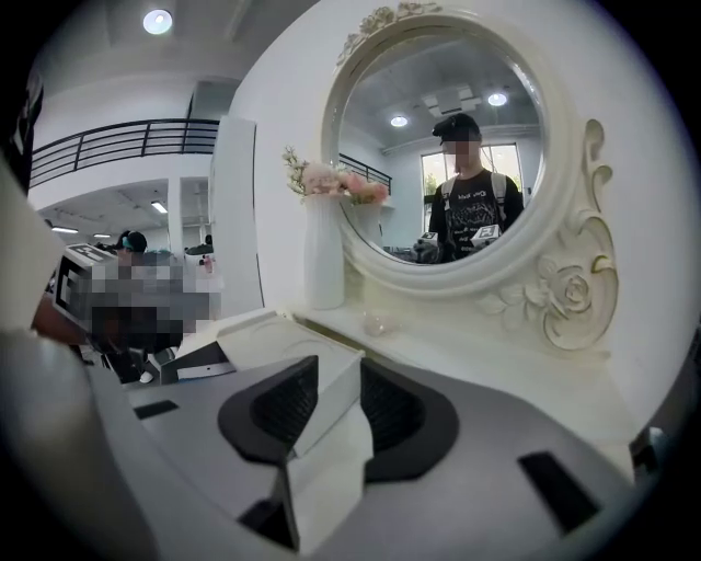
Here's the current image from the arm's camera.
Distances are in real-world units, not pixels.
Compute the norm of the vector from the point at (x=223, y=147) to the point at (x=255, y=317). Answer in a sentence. Measured point to point, the point at (x=223, y=147) and the point at (x=255, y=317) are 113.4 centimeters apart.
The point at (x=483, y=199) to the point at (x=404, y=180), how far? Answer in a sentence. The point at (x=483, y=199) and the point at (x=404, y=180) sit about 454.0 centimeters from each other.
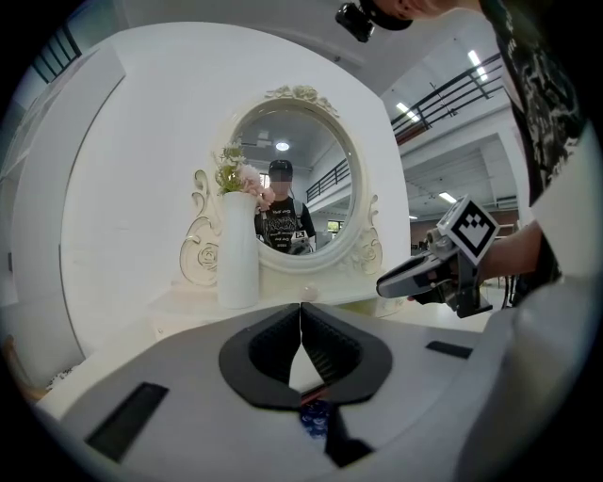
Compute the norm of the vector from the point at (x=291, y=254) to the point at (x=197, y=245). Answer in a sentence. Measured point to point, the point at (x=291, y=254) and the point at (x=197, y=245) are 25.4 centimeters apart.
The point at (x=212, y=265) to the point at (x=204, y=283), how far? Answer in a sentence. The point at (x=212, y=265) and the point at (x=204, y=283) sit about 5.5 centimeters from each other.
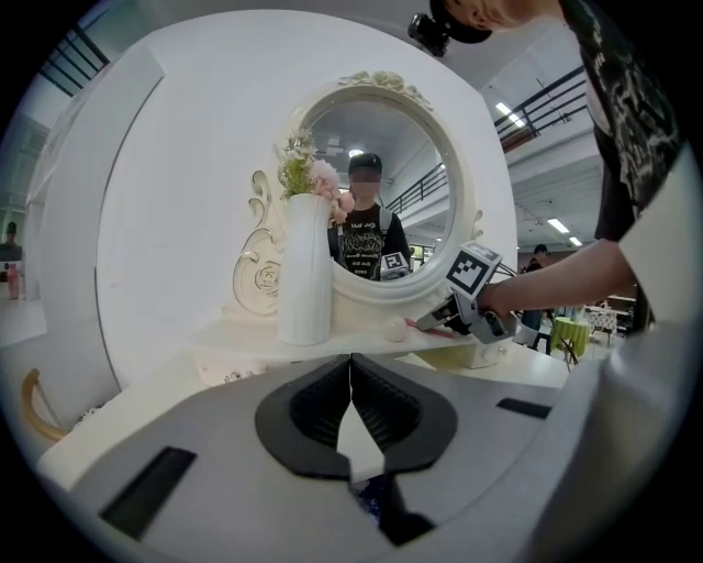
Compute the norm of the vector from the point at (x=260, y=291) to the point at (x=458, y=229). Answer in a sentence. Measured point to point, the point at (x=260, y=291) and the point at (x=458, y=229) are 51.0 centimeters apart.
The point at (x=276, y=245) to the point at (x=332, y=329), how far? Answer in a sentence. The point at (x=276, y=245) and the point at (x=332, y=329) sit about 20.1 centimeters from each other.
